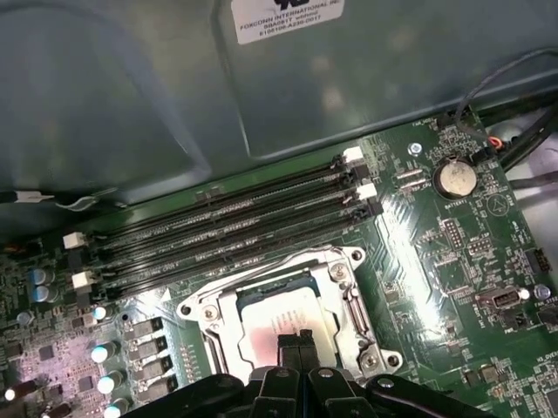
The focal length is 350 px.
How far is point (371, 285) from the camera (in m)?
0.182
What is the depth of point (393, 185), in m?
0.192
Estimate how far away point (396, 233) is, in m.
0.187
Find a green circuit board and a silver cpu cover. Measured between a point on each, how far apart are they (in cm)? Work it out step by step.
Green circuit board: at (438, 250), depth ~ 18.6 cm
Silver cpu cover: at (307, 291), depth ~ 17.4 cm
Difference in the image plane ~ 7.5 cm
Depth difference = 18.6 - 17.4 = 1.2 cm
Total distance = sqrt(difference in the image plane**2 + depth difference**2) = sqrt(7.5**2 + 1.2**2) = 7.6 cm
